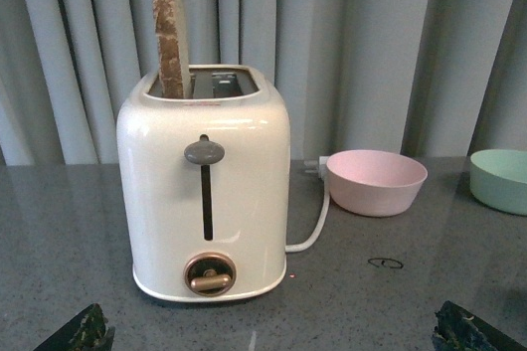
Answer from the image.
For the fingertips to be even with the pink bowl at pixel (x=382, y=189), the arm must advance 12.3 inches.
In the photo, the pink bowl at pixel (x=382, y=189) is found to the right of the gripper.
To be level with the cream toaster at pixel (x=205, y=157), the gripper must still advance 5.4 inches.
